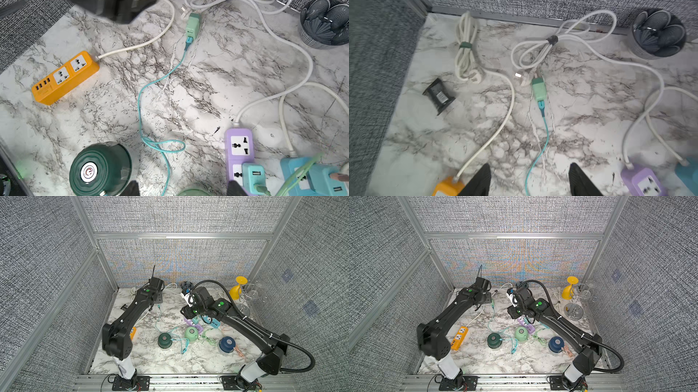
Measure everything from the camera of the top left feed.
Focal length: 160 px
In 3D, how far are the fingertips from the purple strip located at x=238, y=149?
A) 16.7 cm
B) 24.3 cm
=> B
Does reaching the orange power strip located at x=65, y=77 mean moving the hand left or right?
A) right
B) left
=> B
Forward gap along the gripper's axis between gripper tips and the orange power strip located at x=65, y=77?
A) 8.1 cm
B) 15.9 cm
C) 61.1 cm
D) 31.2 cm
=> D
